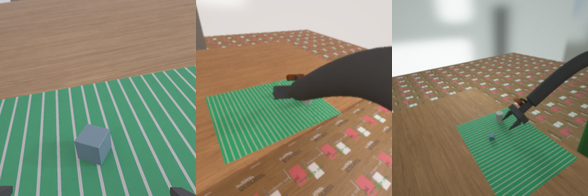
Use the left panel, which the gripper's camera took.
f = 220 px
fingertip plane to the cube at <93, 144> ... 7.9 cm
